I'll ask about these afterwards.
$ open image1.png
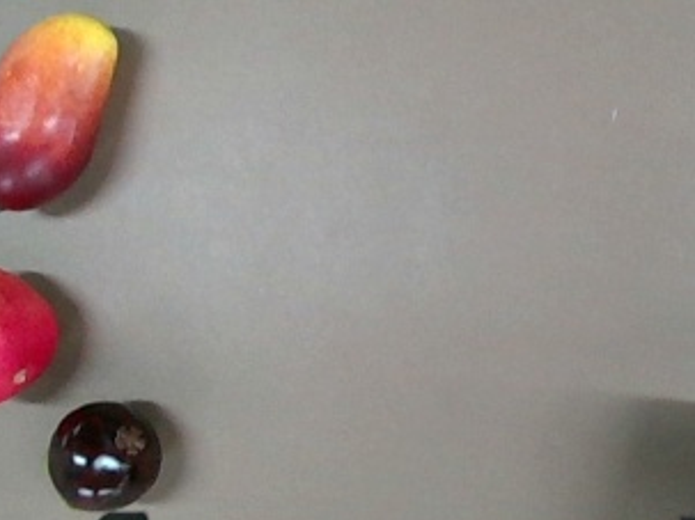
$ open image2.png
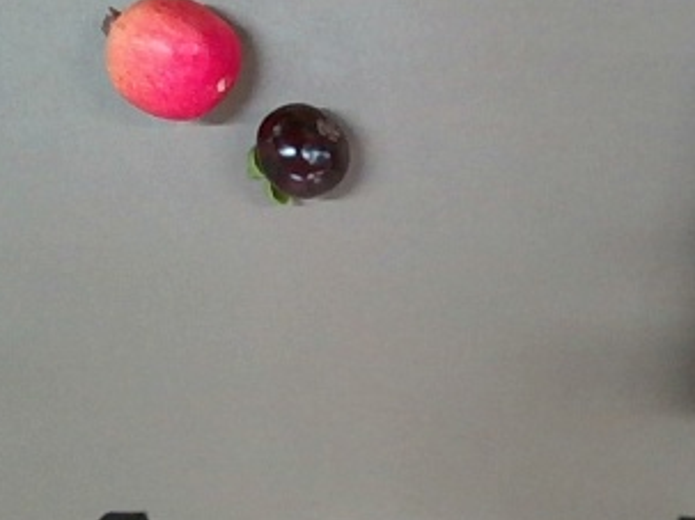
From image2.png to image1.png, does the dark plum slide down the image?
yes
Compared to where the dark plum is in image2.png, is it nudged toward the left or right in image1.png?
left
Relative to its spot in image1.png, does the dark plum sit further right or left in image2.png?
right
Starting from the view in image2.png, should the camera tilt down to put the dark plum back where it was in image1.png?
no
